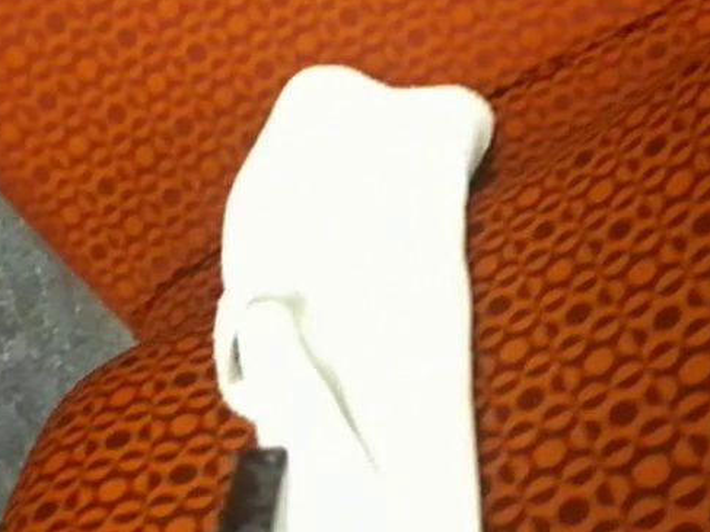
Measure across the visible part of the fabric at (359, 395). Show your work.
Actual size ≈ 10.3 cm
Edges: (224, 397), (472, 394)
Apparent size = sqrt((472 - 224)^2 + (397 - 394)^2) = 248 px
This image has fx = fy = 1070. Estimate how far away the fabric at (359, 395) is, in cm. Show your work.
Distance = focal length * actual size / apparent size = 1070 * 10.3 / 248 = 44.4 cm
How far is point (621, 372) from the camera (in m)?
0.381
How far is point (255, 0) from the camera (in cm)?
63.8
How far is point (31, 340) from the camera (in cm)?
133.9
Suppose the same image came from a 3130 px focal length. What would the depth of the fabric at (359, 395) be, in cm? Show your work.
Distance = focal length * actual size / apparent size = 3130 * 10.3 / 248 = 130.0 cm
